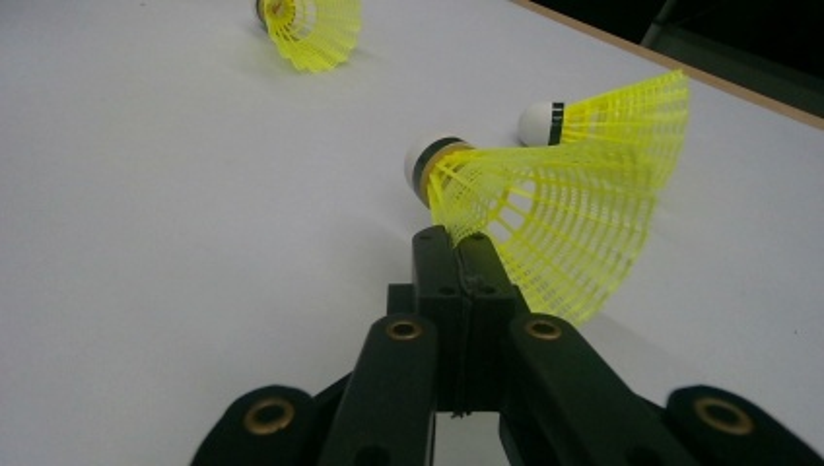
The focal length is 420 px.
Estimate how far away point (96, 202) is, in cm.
17.2
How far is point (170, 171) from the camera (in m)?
0.191
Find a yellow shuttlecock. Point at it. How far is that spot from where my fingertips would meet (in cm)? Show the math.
Where the fingertips would meet: at (444, 257), depth ≈ 11.2 cm
Yellow shuttlecock: at (313, 28), depth ≈ 27.8 cm
Ahead = object depth - fingertip depth = 27.8 - 11.2 = 16.6 cm
Right of the fingertips ≈ -7.3 cm
Down from the fingertips ≈ -14.2 cm
Distance = √(ahead² + right² + down²) = √(16.6² + (-7.3)² + (-14.2)²) = 23.0 cm
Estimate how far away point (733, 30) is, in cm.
137.7
